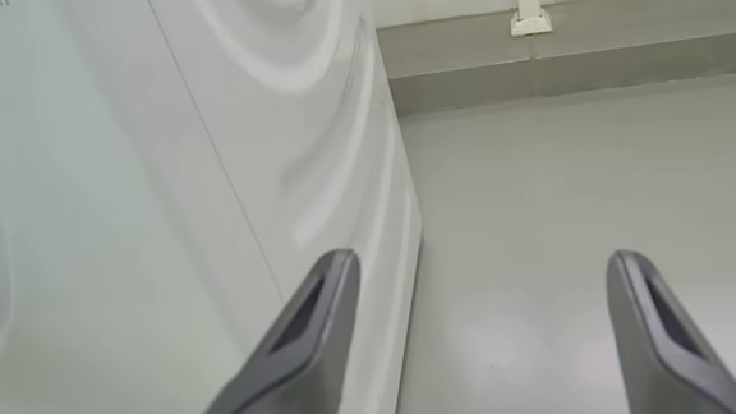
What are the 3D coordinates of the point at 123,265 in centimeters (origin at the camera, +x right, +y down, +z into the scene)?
(-10.8, 2.5, 30.1)

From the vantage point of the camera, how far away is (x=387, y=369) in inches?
22.69

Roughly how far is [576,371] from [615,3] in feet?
2.525

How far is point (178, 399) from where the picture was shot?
1.181 feet

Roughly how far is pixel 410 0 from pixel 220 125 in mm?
868

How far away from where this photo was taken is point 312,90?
1.466 feet

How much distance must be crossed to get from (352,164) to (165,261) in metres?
0.250

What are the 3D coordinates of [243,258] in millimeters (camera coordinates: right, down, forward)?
(-62, 26, 333)

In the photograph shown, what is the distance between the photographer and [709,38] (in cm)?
90.5

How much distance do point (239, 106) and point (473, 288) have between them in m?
0.433

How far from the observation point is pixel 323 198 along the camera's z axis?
0.457 metres

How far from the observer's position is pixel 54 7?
228 millimetres

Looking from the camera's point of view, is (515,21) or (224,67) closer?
(224,67)

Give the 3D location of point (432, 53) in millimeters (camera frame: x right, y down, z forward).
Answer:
(108, -261, 1046)

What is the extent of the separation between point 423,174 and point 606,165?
0.260 metres

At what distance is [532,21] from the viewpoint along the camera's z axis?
99.7cm

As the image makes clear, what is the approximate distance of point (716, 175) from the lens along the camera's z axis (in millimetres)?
741

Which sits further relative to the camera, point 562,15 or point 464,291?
point 562,15

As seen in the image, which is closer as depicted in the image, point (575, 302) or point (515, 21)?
point (575, 302)

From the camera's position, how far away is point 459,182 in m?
0.876

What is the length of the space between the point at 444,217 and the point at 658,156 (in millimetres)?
306

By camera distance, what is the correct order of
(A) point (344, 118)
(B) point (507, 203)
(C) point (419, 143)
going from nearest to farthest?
1. (A) point (344, 118)
2. (B) point (507, 203)
3. (C) point (419, 143)

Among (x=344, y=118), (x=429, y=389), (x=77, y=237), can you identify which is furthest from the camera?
(x=429, y=389)
